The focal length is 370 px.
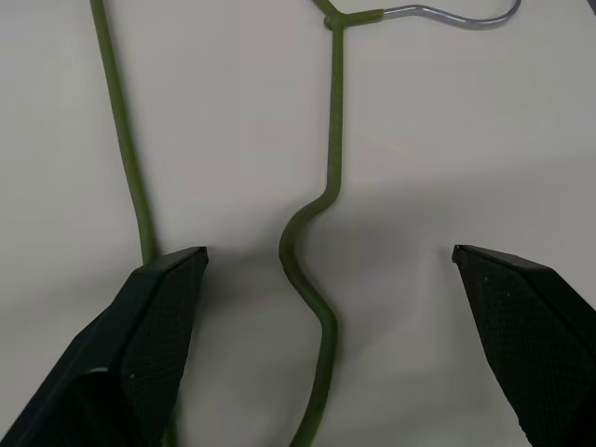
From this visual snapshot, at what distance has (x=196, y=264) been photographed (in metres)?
0.087

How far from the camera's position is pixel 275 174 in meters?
0.110

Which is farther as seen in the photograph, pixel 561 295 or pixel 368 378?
pixel 368 378

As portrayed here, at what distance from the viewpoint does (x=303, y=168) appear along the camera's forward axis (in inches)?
4.39

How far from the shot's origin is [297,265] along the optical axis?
0.102 meters

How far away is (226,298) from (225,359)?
0.016 metres

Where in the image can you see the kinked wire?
(290, 243)

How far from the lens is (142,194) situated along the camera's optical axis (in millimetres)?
102

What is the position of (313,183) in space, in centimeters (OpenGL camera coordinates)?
(0.6, 1.2, -11.1)

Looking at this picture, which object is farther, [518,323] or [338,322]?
[338,322]

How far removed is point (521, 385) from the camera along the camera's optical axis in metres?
0.073

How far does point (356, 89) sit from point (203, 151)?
0.177 feet

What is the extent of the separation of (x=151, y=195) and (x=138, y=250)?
1.6 centimetres

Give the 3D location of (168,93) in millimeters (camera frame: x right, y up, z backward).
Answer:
(-39, 41, -112)

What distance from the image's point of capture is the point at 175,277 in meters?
0.078

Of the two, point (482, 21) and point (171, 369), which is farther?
point (482, 21)

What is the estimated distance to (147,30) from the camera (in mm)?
117

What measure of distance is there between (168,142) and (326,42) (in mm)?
64
